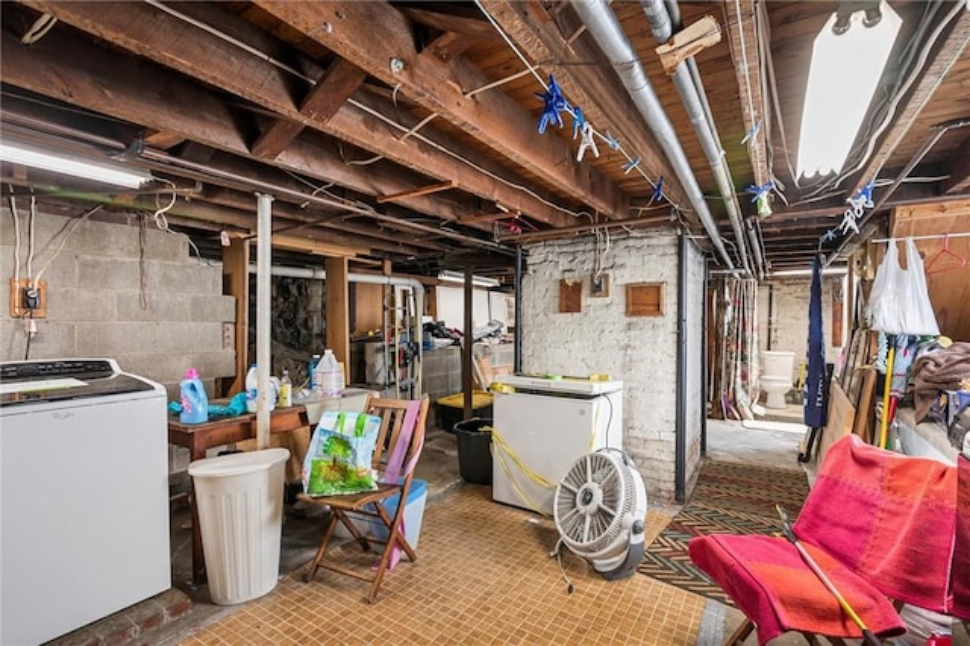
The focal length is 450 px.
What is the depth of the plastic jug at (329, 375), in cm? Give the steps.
Edges: (329, 349), (329, 396)
Real span ≈ 34.6 cm
Apparent span = 396 − 349 = 47 px
Distance from the camera = focal length × real span / apparent span = 450 × 34.6 / 47 = 331.3 cm
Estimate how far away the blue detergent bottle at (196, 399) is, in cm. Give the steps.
Edges: (193, 368), (193, 424)
Real span ≈ 30.3 cm
Apparent span = 424 − 368 = 56 px
Distance from the camera = focal length × real span / apparent span = 450 × 30.3 / 56 = 243.5 cm
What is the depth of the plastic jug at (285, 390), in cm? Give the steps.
Edges: (285, 368), (285, 407)
Real span ≈ 23.8 cm
Apparent span = 407 − 368 = 39 px
Distance from the camera = focal length × real span / apparent span = 450 × 23.8 / 39 = 274.6 cm
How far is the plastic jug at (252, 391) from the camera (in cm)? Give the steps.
Edges: (252, 364), (252, 412)
Real span ≈ 29.4 cm
Apparent span = 412 − 364 = 48 px
Distance from the camera = focal length × real span / apparent span = 450 × 29.4 / 48 = 275.6 cm
